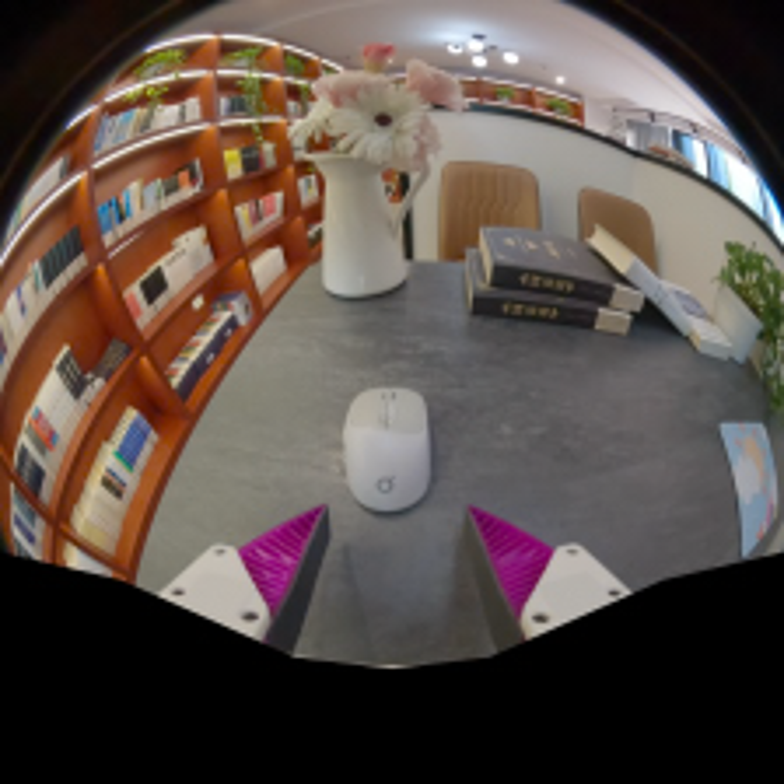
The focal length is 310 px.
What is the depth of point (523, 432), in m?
0.244
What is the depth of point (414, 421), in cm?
22.1
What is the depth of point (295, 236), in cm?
207.7
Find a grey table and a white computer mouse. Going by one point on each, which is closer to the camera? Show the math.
Grey table: pixel (526, 404), depth ≈ 26.5 cm
White computer mouse: pixel (386, 449), depth ≈ 20.3 cm
Compare the depths: 20.3 < 26.5
Closer: white computer mouse
